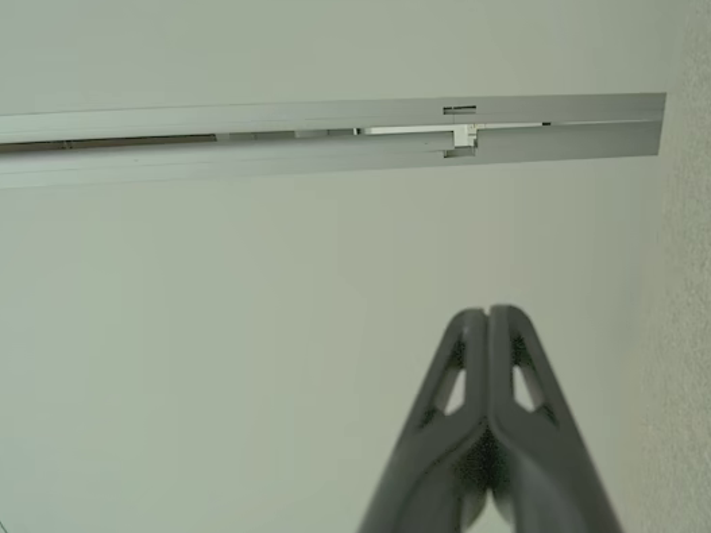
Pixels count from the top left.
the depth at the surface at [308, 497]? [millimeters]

about 1062 mm

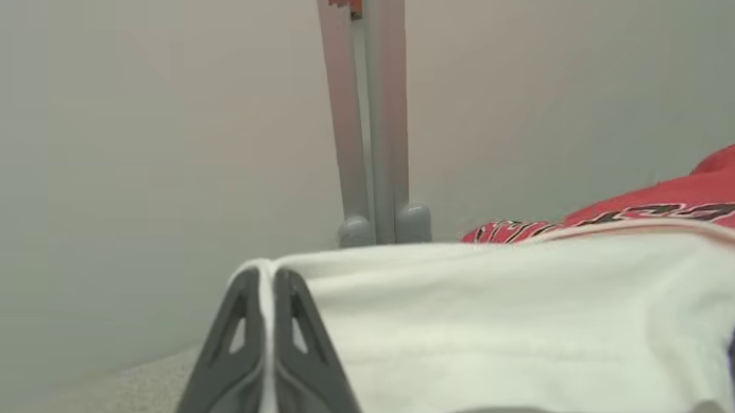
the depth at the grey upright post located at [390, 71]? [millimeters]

about 545 mm

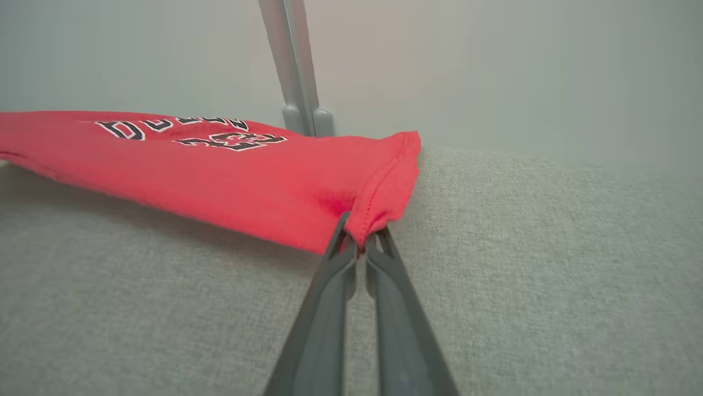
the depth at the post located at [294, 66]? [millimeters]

about 487 mm

